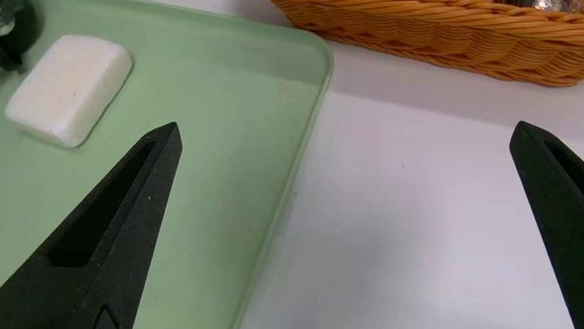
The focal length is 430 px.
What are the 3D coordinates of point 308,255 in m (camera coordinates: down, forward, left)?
(0.057, 0.275, -0.011)

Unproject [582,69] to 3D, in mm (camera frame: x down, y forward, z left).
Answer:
(-61, 266, -187)

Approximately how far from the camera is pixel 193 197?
0.986ft

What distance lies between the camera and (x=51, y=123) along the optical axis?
0.309 m

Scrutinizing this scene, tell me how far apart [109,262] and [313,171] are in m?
0.228

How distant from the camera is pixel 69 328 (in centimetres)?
6.3

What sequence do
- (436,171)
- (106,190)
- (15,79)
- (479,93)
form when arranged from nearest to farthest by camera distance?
(106,190) → (436,171) → (479,93) → (15,79)

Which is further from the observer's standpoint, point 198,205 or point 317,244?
point 198,205

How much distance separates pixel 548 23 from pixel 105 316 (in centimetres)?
24.5

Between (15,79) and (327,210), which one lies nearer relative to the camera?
(327,210)

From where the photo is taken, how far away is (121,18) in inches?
15.11

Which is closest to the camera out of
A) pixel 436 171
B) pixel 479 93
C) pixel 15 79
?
pixel 436 171

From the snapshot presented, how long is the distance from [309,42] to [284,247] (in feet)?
0.529

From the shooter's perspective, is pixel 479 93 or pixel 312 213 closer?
pixel 312 213

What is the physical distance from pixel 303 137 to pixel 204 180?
0.076 metres

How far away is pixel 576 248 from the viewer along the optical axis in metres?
0.084

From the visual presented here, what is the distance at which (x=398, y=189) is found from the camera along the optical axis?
0.284 metres

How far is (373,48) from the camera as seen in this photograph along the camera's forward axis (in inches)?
12.99

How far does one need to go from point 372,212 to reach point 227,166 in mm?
106

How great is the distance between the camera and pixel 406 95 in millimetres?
314

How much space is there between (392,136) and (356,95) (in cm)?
4.3

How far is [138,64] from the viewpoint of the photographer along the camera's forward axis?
35.8 cm

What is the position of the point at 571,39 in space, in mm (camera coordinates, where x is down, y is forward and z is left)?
(-66, 220, -149)
